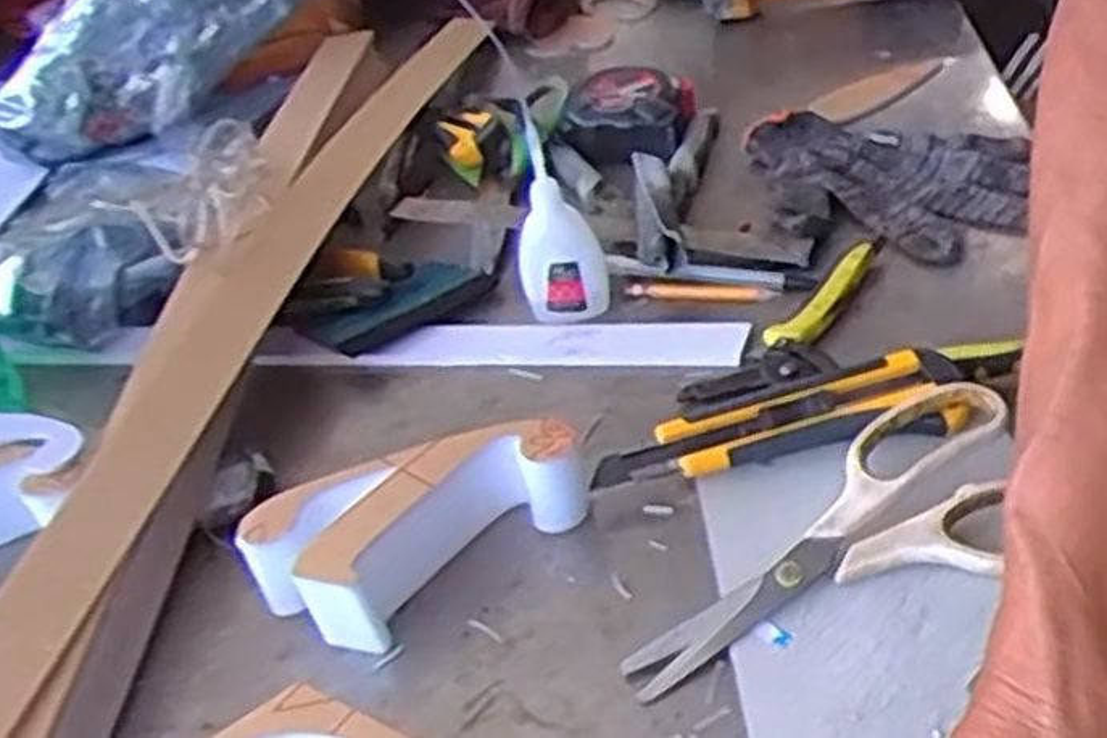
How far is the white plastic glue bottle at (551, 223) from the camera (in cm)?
61.2
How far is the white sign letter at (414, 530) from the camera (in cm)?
49.3
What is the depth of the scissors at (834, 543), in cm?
45.7
